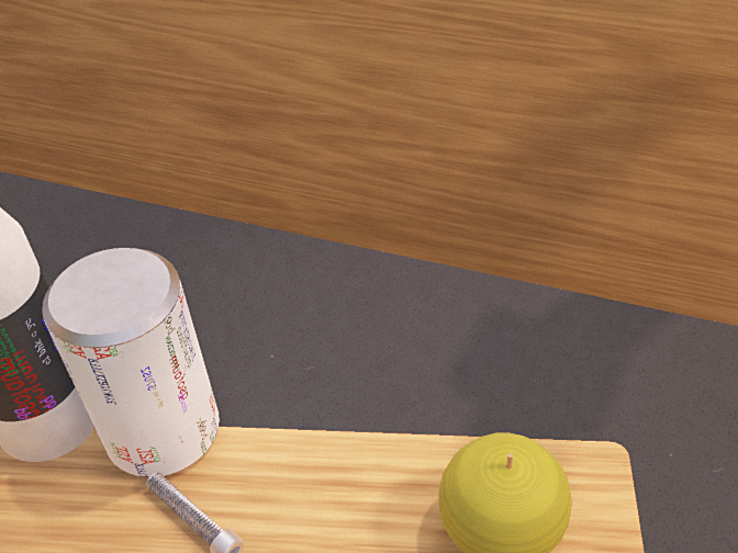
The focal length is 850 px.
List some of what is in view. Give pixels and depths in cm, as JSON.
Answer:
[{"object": "can", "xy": [134, 359], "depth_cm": 40.7}, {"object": "bolt", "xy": [196, 517], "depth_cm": 45.1}]

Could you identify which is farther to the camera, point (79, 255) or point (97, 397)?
point (79, 255)

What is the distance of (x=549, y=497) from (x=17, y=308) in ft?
0.894

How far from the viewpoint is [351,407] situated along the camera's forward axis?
51.0 cm

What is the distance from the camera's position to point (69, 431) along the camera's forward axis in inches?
19.22

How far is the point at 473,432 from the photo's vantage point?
1.620 ft

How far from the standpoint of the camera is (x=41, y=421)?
47.0 cm

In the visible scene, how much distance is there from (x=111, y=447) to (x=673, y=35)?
55.3 centimetres

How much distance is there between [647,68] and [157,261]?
1.640ft

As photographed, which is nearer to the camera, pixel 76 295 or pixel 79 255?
pixel 76 295

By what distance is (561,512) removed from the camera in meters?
0.406

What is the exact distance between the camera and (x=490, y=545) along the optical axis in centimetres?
40.1

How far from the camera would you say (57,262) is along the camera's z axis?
0.609 m

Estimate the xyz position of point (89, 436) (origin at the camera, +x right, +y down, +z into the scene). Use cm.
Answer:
(-16.4, 9.4, 50.4)

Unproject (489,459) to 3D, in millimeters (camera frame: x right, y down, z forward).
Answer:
(58, 89, 411)

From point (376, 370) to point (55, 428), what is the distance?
0.188 metres

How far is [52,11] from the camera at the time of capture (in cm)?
92.6
